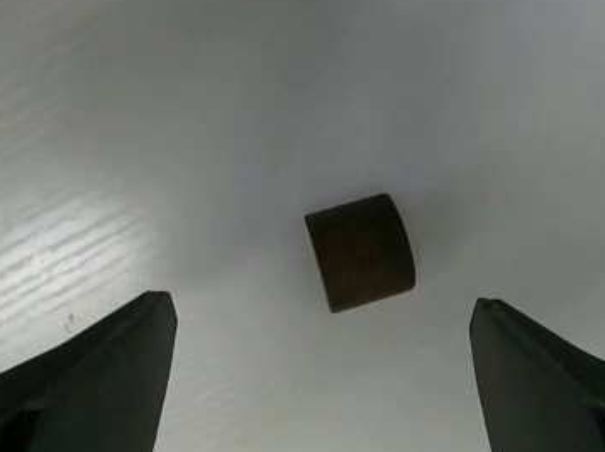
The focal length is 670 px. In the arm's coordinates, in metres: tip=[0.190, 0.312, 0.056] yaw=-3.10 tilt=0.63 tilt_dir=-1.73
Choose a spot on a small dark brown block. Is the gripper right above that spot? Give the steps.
Small dark brown block: at (358, 239)
Where the gripper would land: (283, 237)
Gap right in the picture ≈ 0.023 m
Gap up in the picture ≈ 0.001 m
Picture right, in the arm's axes = (cos(yaw), sin(yaw)) = (cos(-3.10), sin(-3.10)) = (-0.999, -0.042)
Picture up, in the arm's axes = (-sin(yaw), cos(yaw)) = (0.042, -0.999)
Move = gap right × picture right + gap up × picture up = 0.023 × (-0.999, -0.042) + 0.001 × (0.042, -0.999) = (-0.023, -0.002) m
Target = tip + move = (0.190, 0.312) + (-0.023, -0.002) = (0.167, 0.310) m
Distance to move = √((-0.023)² + (-0.002)²) = 0.023 m
Lined up (within 0.02 m)? 0.023 ≥ 0.02, so no
